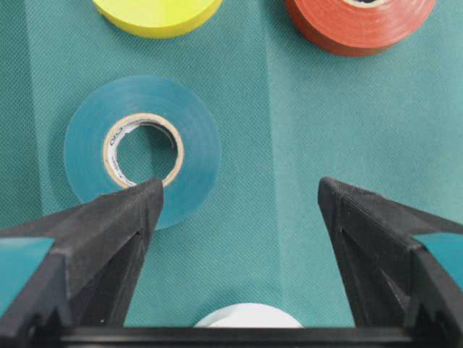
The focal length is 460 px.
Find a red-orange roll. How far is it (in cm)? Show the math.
Pixel: (352, 28)
Edges: (297, 28), (417, 28)
Apparent span = 417 − 297 = 120 px
True span ≈ 5.6 cm
Distance = focal length × true span / apparent span = 460 × 5.6 / 120 = 21.5 cm
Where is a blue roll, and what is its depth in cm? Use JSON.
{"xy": [132, 101], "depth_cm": 21.1}
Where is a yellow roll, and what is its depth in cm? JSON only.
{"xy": [147, 18], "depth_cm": 21.1}
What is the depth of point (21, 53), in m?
0.226
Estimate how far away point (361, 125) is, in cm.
23.4
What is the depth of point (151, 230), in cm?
15.6
